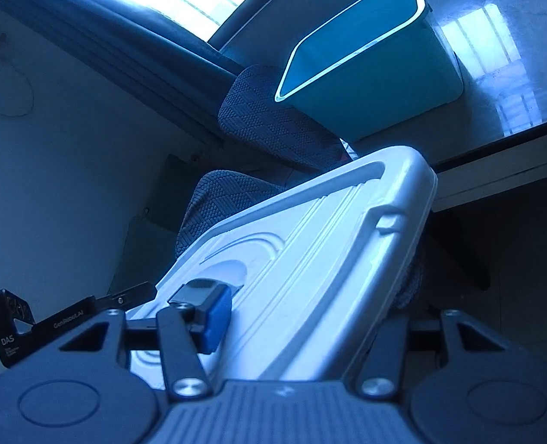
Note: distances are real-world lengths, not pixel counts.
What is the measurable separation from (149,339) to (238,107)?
1.127 metres

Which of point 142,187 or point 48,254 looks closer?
point 48,254

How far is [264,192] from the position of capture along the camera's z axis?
41.05 inches

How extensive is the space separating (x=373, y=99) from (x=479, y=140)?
0.605 feet

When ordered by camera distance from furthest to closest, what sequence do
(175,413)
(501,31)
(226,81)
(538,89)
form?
(226,81) → (501,31) → (538,89) → (175,413)

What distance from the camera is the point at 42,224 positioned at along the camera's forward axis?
4.343 ft

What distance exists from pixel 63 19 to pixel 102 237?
1.095 m

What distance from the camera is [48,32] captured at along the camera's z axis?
0.987m

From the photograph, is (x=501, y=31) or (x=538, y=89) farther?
(x=501, y=31)

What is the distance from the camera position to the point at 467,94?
16.16 inches

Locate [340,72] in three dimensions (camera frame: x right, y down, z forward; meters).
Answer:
(0.098, -0.223, 0.436)

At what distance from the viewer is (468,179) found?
43.5cm

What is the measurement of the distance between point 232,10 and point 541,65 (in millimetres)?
1314

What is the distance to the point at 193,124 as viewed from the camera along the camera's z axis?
142.1 centimetres

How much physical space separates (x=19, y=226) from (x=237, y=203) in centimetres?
119.7

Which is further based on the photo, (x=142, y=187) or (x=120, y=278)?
(x=142, y=187)

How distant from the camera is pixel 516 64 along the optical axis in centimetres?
34.4

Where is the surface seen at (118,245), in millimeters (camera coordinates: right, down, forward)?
(-819, 128, 1560)

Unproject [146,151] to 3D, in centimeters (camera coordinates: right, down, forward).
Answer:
(-71.0, -39.0, 166.2)

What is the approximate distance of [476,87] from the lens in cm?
40.2

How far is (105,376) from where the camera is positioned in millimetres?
55

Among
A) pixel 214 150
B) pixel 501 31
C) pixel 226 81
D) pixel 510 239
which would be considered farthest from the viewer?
pixel 214 150

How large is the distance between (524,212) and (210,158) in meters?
1.520
